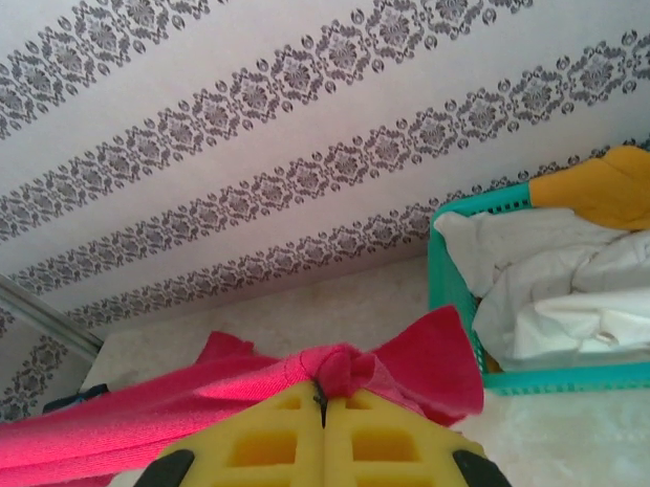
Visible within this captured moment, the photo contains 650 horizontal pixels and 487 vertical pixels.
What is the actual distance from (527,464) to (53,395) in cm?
91.3

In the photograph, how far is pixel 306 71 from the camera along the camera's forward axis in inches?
18.59

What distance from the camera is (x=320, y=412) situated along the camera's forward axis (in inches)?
3.00

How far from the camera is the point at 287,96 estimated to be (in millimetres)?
496

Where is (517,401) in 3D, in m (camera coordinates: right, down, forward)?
(0.213, 0.176, 0.452)

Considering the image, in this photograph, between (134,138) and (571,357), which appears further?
(134,138)

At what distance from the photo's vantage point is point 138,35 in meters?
0.460

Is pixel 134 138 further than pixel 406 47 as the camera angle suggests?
Yes

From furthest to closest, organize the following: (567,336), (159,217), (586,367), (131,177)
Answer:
(159,217) > (131,177) > (567,336) > (586,367)

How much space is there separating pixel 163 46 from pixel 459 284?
44.9 cm

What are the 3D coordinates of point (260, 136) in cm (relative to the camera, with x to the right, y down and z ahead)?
(-8.4, -13.9, 53.9)

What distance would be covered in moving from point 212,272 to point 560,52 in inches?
23.87

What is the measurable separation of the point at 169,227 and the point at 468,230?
0.462 meters

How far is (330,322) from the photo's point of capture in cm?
65.8

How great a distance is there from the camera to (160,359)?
0.795m

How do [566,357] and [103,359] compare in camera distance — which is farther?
[103,359]

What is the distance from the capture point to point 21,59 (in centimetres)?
49.2

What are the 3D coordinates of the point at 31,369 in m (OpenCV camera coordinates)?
(-0.608, 0.261, 0.840)

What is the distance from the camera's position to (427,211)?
599mm

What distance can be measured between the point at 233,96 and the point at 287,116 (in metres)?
0.070

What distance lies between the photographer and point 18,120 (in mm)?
554

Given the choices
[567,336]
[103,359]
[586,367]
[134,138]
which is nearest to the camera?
[586,367]

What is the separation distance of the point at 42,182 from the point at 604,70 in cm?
76.4
